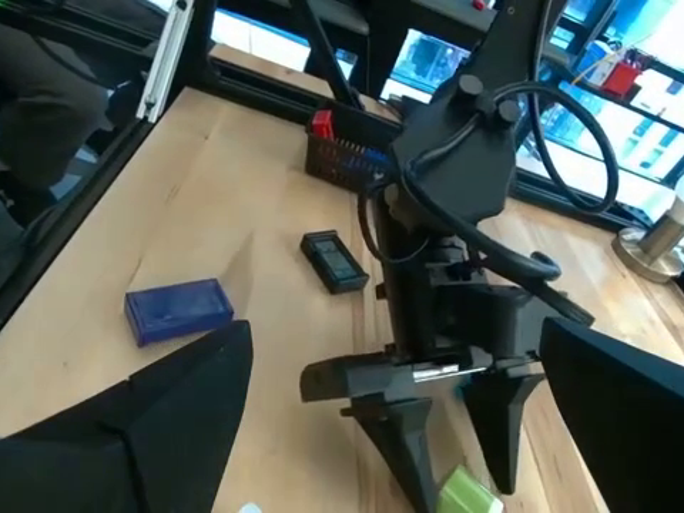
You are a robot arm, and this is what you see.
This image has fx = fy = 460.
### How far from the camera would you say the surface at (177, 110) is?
Roughly 0.53 m

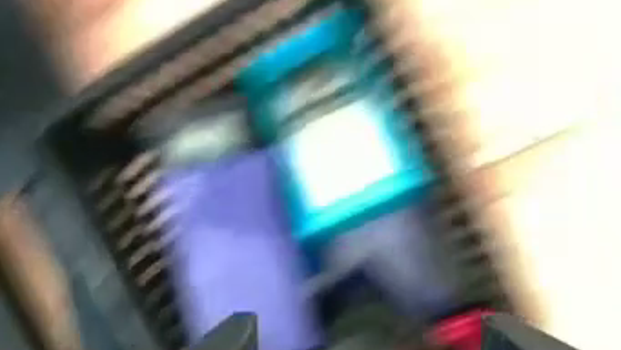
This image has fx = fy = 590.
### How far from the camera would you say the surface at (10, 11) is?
Roughly 0.20 m

